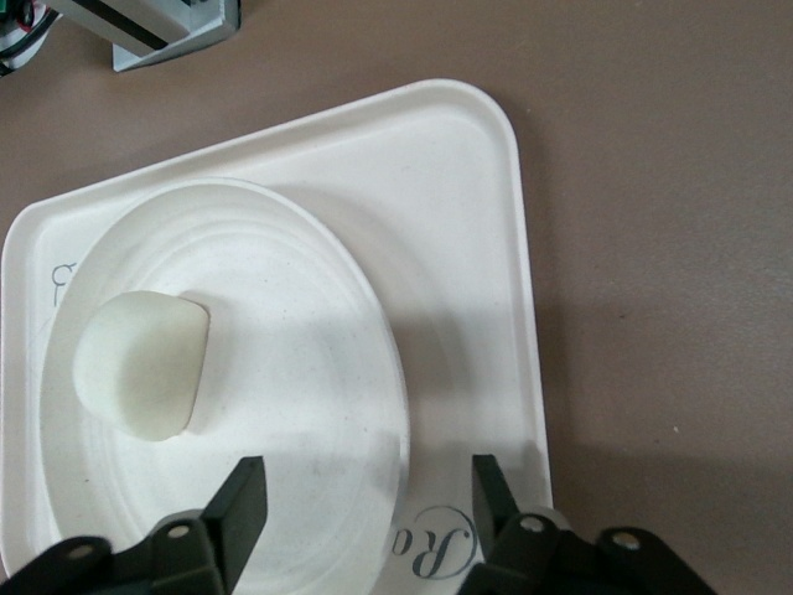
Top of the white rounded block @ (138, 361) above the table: 5.1 cm
